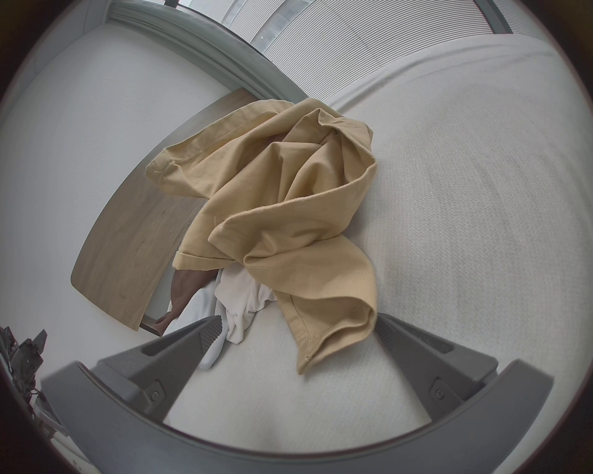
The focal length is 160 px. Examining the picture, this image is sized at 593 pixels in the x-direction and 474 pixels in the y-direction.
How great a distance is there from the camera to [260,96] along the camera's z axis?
2.804 feet

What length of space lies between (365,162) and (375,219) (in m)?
0.046

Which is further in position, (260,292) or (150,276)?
(150,276)

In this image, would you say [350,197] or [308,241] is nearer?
[350,197]

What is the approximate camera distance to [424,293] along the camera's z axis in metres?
0.063

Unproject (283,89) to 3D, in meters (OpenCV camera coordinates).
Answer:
(-0.080, -0.935, 0.787)

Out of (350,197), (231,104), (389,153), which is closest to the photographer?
(350,197)

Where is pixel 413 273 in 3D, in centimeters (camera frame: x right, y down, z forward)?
(6.3, 1.9, 7.2)

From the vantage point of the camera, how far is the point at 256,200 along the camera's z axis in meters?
0.121

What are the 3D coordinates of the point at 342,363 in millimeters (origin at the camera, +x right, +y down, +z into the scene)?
(25, 69, 72)

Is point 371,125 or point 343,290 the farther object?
point 371,125

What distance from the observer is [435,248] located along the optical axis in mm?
69

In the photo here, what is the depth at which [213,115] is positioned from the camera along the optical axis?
71.7 centimetres

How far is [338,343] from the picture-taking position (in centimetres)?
7.1

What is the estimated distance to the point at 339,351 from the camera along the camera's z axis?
0.254 ft

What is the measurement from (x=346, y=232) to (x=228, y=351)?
0.176 metres

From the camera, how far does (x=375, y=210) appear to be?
115 mm

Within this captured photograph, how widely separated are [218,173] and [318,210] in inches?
3.51

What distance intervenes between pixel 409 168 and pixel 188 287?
33.2cm

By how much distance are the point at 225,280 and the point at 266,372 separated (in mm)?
100

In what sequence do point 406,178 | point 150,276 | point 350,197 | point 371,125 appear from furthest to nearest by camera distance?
1. point 150,276
2. point 371,125
3. point 406,178
4. point 350,197

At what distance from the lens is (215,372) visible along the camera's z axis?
139 mm

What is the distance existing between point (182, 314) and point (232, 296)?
0.126 m
